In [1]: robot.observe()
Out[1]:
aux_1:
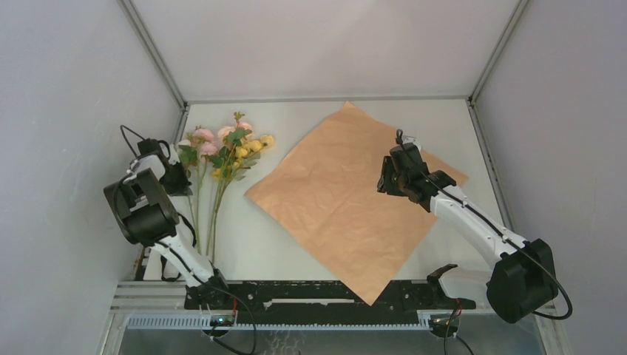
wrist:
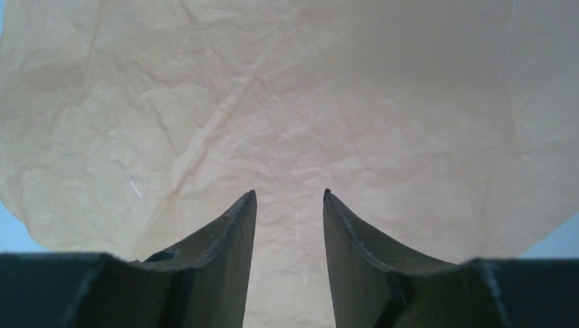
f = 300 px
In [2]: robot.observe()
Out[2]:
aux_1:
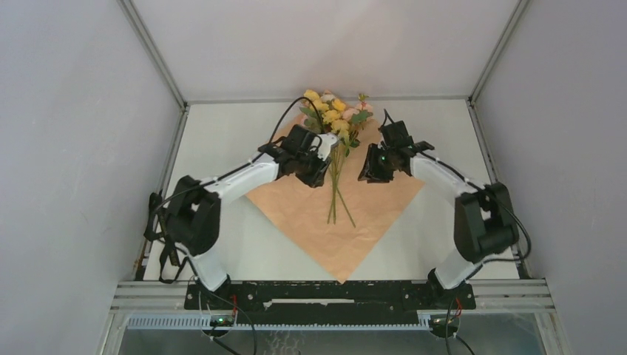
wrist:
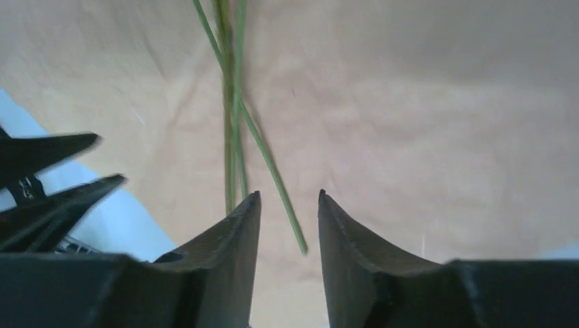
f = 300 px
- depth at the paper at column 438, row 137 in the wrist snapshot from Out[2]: 183 millimeters.
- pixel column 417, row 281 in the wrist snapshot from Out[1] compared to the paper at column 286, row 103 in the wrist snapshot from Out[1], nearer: Pixel column 417, row 281 in the wrist snapshot from Out[1].
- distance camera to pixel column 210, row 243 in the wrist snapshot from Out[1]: 83 millimeters.
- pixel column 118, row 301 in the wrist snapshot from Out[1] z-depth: 36 millimeters.
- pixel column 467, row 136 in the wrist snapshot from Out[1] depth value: 228 millimeters.
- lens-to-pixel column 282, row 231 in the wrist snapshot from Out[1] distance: 280 millimeters.
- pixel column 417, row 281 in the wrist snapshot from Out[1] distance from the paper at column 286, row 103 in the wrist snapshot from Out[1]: 227 millimeters.
